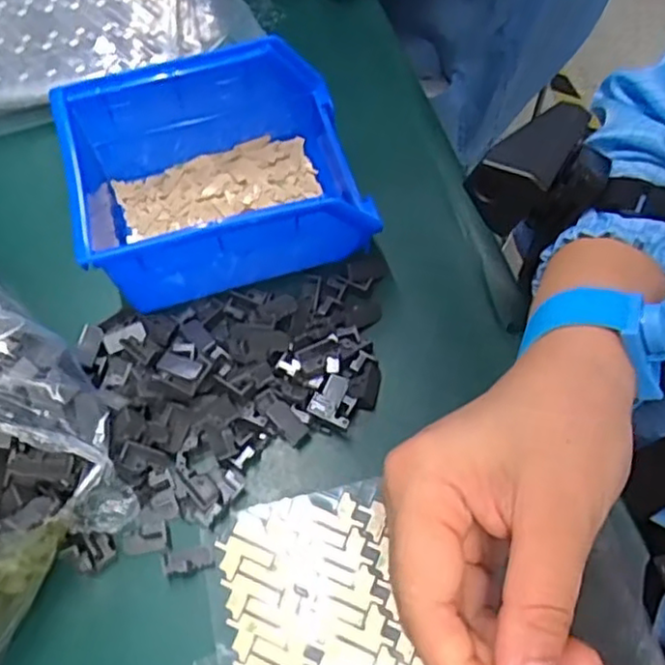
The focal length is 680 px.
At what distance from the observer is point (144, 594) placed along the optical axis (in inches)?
11.78

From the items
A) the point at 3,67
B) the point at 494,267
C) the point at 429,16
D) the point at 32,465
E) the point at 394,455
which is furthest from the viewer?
the point at 429,16

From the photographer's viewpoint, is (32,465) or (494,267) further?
(494,267)

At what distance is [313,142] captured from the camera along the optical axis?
39.2cm

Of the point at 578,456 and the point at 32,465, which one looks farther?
the point at 32,465

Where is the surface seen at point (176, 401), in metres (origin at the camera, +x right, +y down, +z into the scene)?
(-0.073, 0.032, 0.317)

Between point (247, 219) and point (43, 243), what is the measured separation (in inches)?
6.32

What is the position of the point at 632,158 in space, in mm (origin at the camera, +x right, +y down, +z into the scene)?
(132, -77, 300)

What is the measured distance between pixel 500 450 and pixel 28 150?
1.119 feet

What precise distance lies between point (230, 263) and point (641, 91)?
208 millimetres

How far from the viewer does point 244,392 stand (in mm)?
320

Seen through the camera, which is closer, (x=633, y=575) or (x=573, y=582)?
(x=573, y=582)

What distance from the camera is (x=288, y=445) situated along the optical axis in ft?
1.079

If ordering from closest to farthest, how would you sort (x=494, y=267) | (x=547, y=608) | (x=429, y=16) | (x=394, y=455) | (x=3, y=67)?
(x=547, y=608) → (x=394, y=455) → (x=494, y=267) → (x=3, y=67) → (x=429, y=16)

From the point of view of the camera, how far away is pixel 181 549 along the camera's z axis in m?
0.307

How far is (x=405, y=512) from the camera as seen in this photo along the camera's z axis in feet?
0.628

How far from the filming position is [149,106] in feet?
1.171

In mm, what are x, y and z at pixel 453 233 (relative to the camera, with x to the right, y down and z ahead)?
(67, -55, 376)

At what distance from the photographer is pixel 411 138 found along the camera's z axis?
0.426m

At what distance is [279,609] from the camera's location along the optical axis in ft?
0.966

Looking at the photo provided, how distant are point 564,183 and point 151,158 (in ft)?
0.756

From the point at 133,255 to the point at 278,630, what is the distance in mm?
174

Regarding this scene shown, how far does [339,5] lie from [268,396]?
29.4 cm
